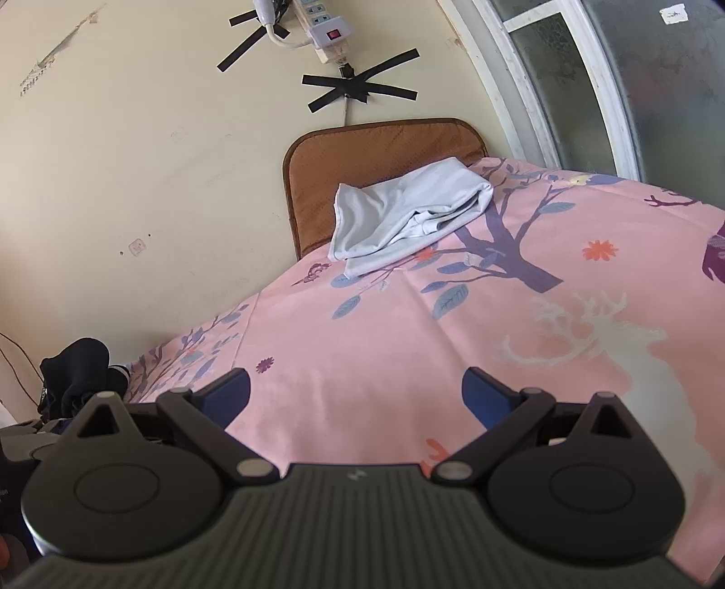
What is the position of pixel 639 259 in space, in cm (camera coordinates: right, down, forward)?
(21.8, -2.4, 18.7)

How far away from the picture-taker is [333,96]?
0.50 metres

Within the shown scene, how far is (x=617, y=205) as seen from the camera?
24.9 cm

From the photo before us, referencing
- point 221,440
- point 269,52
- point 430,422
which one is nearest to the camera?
point 221,440

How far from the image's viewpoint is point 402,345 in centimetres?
26.3

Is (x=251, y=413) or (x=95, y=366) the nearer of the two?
(x=251, y=413)

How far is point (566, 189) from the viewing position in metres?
0.32

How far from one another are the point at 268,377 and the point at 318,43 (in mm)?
474

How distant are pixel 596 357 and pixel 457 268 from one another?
6.76 inches

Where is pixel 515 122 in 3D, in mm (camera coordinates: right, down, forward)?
(308, -320, 528)

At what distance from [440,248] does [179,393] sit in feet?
1.07

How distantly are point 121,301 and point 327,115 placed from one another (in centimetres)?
53.5

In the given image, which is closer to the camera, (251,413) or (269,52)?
(251,413)

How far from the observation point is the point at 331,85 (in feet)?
1.62

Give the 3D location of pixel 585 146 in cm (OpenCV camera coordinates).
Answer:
(40.4, -25.3, 44.5)

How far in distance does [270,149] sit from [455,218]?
13.23 inches

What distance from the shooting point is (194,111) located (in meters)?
0.47

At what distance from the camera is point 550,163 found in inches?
21.33

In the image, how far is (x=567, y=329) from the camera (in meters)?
0.19

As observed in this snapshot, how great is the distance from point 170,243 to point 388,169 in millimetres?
411

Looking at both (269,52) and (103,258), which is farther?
(103,258)

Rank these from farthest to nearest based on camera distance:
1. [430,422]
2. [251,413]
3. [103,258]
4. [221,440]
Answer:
[103,258]
[251,413]
[430,422]
[221,440]

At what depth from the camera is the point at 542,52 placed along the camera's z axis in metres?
0.38
